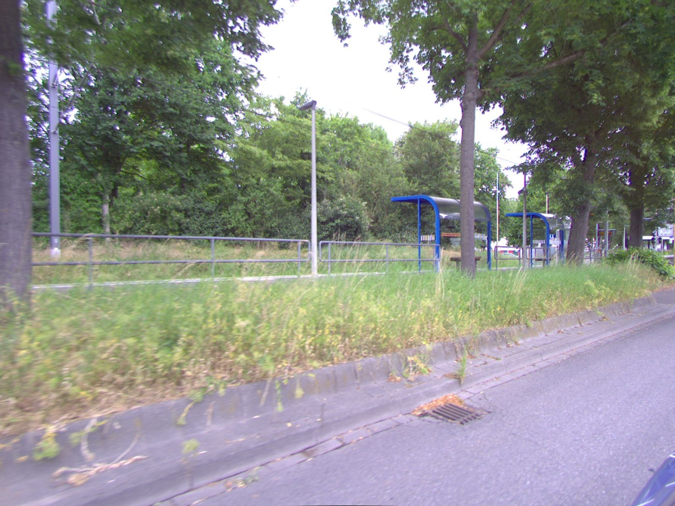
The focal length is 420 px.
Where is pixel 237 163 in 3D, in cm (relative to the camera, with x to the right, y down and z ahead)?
(-521, -447, 2189)

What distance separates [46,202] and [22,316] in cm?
1672

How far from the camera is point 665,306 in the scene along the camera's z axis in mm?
10481

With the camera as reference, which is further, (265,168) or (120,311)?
(265,168)

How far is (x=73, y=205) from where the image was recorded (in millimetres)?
18093

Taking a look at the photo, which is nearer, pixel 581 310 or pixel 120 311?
pixel 120 311

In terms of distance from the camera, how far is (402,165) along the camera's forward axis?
32.5 m

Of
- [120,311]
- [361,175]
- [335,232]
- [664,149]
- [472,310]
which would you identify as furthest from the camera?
[361,175]

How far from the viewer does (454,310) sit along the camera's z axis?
6.10m

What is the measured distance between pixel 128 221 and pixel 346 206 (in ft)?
39.2

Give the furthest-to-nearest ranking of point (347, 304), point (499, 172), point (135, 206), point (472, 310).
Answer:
point (499, 172), point (135, 206), point (472, 310), point (347, 304)

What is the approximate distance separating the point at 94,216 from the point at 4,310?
16759mm

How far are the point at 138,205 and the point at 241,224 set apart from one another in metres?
5.12

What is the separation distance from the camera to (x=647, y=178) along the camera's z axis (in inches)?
678

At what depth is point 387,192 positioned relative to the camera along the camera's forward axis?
2899 cm

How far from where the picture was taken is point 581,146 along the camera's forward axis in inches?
571

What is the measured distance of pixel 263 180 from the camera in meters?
22.2

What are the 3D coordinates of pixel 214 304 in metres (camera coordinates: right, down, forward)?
(-1.34, 0.53, 4.59)

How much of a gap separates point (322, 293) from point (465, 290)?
2840 mm

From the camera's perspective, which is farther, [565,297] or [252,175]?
[252,175]

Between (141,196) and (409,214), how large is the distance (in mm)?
19433

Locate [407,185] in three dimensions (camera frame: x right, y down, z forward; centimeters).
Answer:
(505, -466, 2993)

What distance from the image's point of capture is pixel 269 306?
520cm
